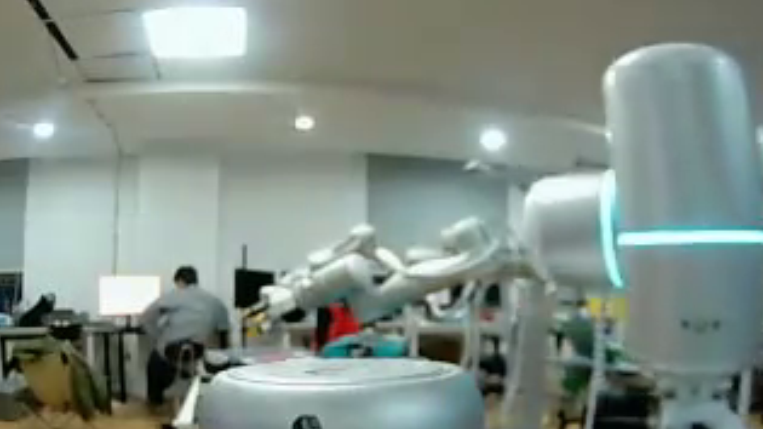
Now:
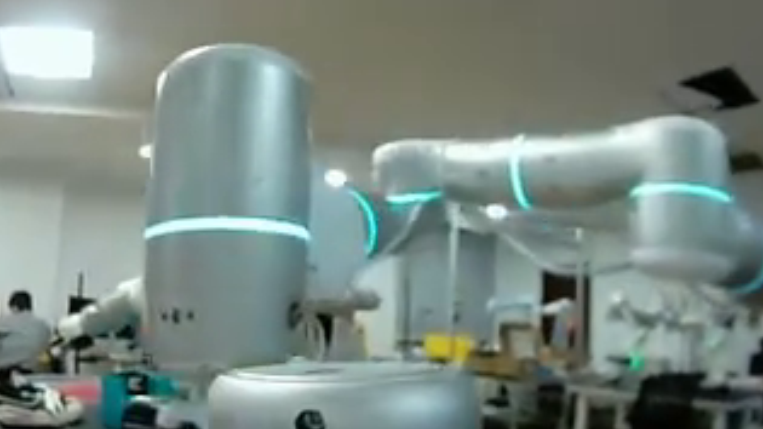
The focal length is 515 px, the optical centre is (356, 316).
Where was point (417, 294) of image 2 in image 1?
hidden
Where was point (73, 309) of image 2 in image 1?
[243, 281]
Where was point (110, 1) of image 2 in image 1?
out of view
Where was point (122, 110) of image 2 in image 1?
[278, 84]
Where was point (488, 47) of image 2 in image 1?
[644, 5]
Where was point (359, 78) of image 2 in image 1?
[519, 40]
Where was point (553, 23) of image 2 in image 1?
out of view
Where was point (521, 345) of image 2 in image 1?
hidden
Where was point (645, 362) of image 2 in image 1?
out of view
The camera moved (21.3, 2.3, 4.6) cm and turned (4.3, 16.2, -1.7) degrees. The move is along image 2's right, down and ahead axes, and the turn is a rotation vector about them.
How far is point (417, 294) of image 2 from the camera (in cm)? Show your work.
In image 1: hidden, so can't triangulate
Depth by eye ≈ 484.8 cm
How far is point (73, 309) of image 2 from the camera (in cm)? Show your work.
In image 1: (243, 281)
Lens distortion: too large to triangulate
Depth by eye ≈ 391.9 cm
